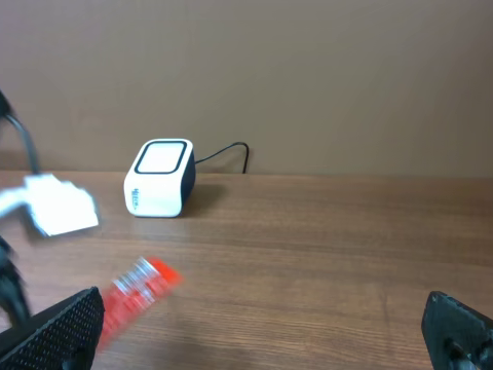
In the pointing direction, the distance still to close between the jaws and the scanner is 38.3 cm.
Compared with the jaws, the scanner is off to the left.
